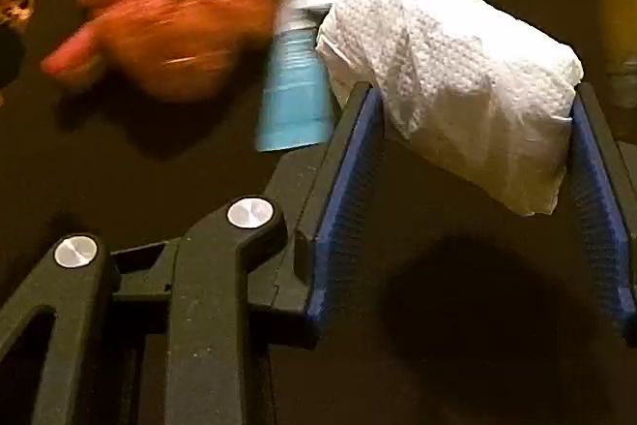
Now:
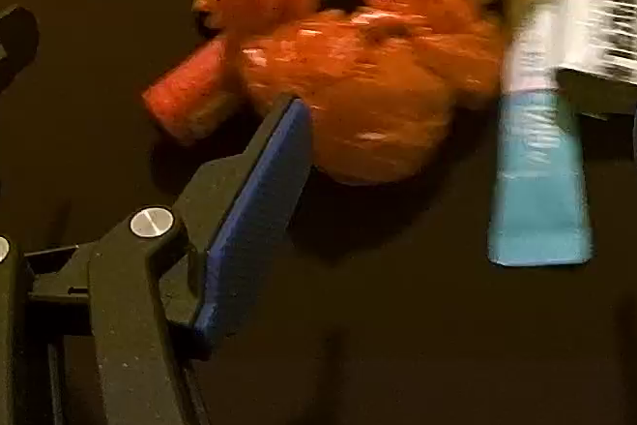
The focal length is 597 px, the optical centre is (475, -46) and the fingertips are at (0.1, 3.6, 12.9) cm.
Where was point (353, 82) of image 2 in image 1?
[160, 25]
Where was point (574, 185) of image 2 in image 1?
[318, 90]
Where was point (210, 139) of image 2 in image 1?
[94, 90]
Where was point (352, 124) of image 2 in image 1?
[161, 55]
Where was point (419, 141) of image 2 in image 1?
[212, 66]
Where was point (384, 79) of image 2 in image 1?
[181, 22]
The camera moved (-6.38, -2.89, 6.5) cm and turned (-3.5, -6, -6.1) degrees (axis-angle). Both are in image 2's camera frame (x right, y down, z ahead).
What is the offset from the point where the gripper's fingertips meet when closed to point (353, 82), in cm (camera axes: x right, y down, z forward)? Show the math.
In image 1: (160, 25)
Lens distortion: large, but it has little effect on this depth
Corrected for the turn = (160, 25) rotated by (3.5, 6, 6.1) degrees = (233, -43)
Disparity in y = -43 − 82 = -125 px
Pixels from centre = -43 − (-46) = 3 px
Depth = (focal length × move down − pixels from centre × move ahead) / disparity = (597 × (-2.89) − 3 × 6.5) / (-125) = (-1725.33 − 19.5) / (-125) = -1744.83 / (-125) = 14.0 cm
Right of the camera ≈ -3.0 cm
Down from the camera ≈ 3.1 cm
Offset = (right, down, depth) − fingertips = (-3.0, 3.1, 14.0) − (0.1, 3.6, 12.9) = (-3.1, -0.5, 1.1) cm
If I closed now, would that point be between the fingertips? maybe
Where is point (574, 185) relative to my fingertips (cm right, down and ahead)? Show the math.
In image 1: (318, 90)
Lens distortion: too large to triangulate
Depth by eye ≈ 14.5 cm
Right of the camera ≈ 2.6 cm
Down from the camera ≈ 6.0 cm
Offset = (right, down, depth) − fingertips = (2.6, 6.0, 14.5) − (0.1, 3.6, 12.9) = (2.5, 2.4, 1.6) cm
If I closed now, would that point be between the fingertips? no
